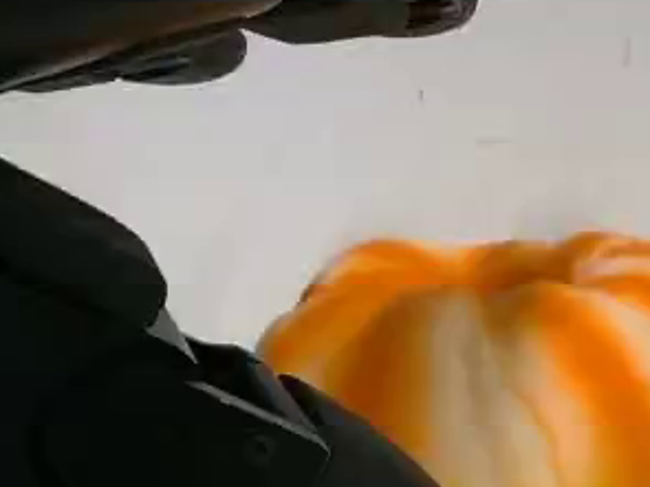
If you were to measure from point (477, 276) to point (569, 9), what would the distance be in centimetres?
20.8

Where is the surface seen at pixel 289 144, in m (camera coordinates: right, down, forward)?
(-0.015, -0.043, 0.373)

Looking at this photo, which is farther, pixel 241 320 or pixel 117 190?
pixel 117 190

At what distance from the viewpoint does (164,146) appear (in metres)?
0.411

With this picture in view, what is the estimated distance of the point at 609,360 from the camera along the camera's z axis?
17.0 cm

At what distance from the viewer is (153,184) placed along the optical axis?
15.19 inches

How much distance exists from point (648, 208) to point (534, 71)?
102 mm

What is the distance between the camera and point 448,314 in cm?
18.0

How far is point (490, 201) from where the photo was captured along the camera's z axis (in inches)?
11.64

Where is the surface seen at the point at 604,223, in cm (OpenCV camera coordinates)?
(8.5, -0.6, 26.7)

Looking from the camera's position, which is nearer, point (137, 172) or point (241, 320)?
point (241, 320)

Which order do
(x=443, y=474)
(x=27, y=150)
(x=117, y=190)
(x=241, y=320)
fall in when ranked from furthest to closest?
(x=27, y=150) → (x=117, y=190) → (x=241, y=320) → (x=443, y=474)

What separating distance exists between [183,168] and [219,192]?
0.110 feet

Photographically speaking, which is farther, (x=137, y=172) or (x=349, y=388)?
(x=137, y=172)

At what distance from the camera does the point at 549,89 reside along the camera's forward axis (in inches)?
13.17

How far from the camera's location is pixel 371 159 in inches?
13.45

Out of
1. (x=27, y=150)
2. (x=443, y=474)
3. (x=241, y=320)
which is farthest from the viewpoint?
(x=27, y=150)

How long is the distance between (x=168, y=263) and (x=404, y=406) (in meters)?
0.184

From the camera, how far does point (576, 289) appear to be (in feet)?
0.602

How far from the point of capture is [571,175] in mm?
291

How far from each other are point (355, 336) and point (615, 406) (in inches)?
2.12

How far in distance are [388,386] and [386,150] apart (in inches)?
7.17

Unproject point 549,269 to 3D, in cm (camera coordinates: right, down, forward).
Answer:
(5.3, 0.6, 20.6)
